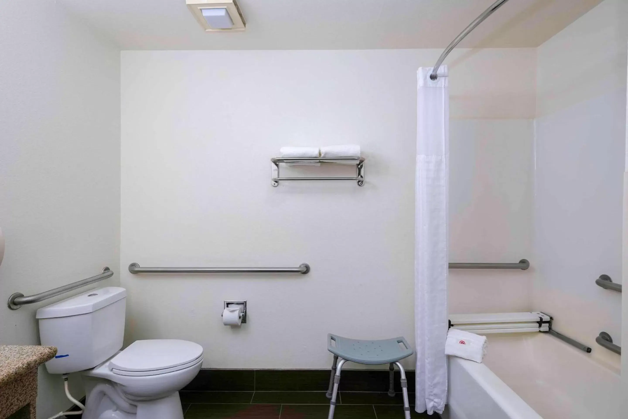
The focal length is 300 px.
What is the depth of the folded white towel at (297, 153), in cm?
178.4
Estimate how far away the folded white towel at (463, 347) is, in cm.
154.1
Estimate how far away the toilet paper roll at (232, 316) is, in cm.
186.7
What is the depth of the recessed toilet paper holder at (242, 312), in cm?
196.5
